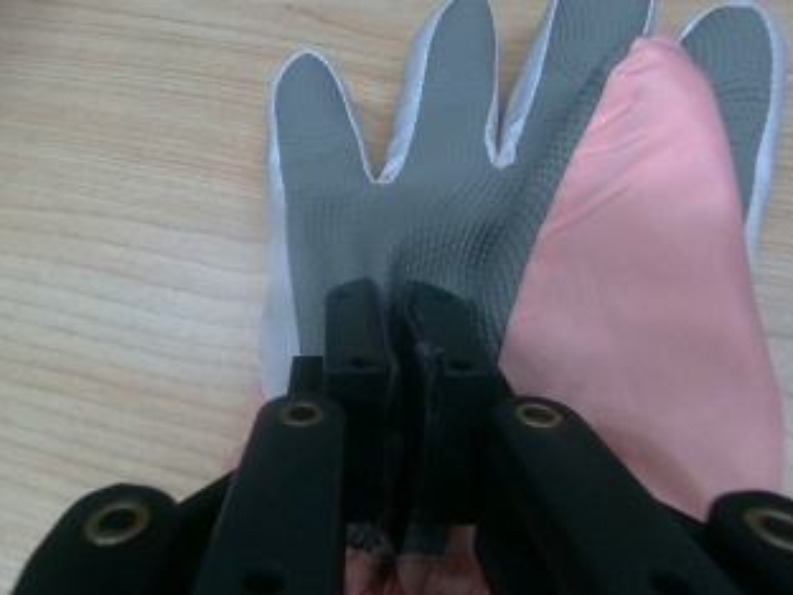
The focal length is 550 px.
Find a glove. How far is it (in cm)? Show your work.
Position in the image: (573, 214)
Edge pixels: (273, 255), (748, 258)
Size in pixels = sqrt((748 - 273)**2 + (258 - 255)**2) = 475 px
Actual size ~ 9.5 cm
Depth = focal length * actual size / size in pixels = 550 * 9.5 / 475 = 11.0 cm
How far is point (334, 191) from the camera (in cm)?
14.2
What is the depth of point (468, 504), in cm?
8.0
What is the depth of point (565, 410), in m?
0.073
